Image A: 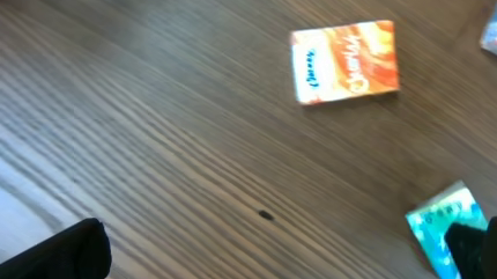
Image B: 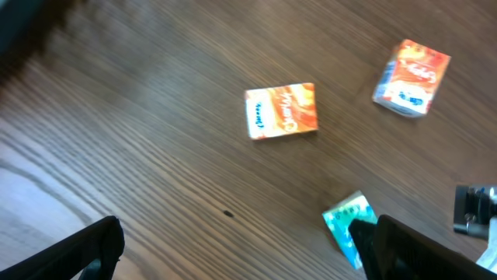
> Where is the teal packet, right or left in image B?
Right
